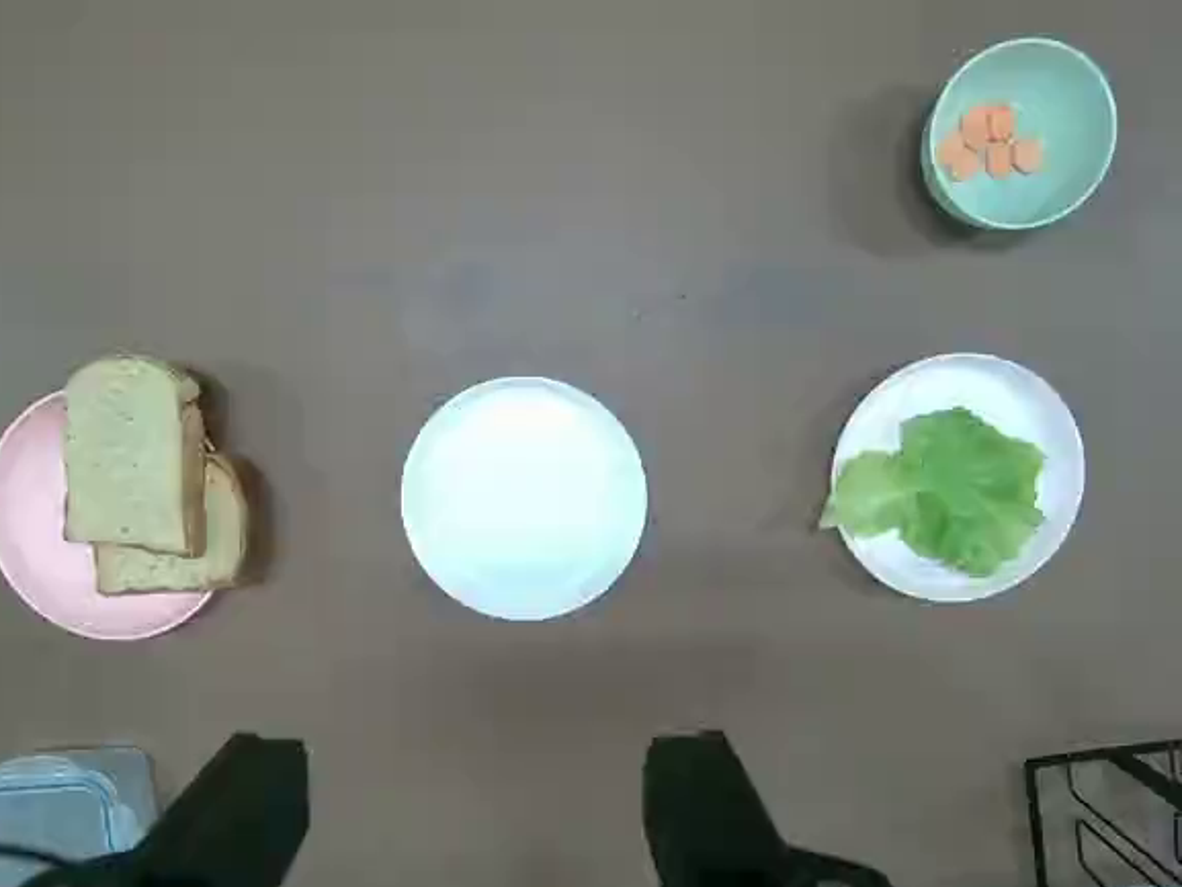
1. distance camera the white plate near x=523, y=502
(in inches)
I'd say 24.1 inches.
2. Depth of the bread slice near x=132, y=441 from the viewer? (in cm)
That's 57.5 centimetres.
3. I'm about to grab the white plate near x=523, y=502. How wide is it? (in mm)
roughly 184 millimetres
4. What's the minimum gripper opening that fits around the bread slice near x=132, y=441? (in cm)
Something like 10.6 centimetres.
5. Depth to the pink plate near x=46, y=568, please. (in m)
About 0.621 metres from the camera.
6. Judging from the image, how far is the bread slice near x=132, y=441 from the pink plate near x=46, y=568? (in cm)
It comes to 14.1 centimetres.
